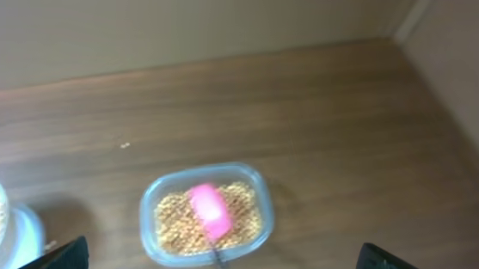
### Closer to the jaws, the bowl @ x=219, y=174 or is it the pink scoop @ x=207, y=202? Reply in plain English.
The pink scoop sits closer.

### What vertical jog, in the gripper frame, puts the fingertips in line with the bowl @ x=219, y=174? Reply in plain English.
The gripper's vertical error to the bowl @ x=219, y=174, expressed in its own frame, is 11.5 cm down.

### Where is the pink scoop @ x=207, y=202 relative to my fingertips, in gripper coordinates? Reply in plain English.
Shift 2.0 cm to the left, 12.2 cm down and 21.0 cm forward.

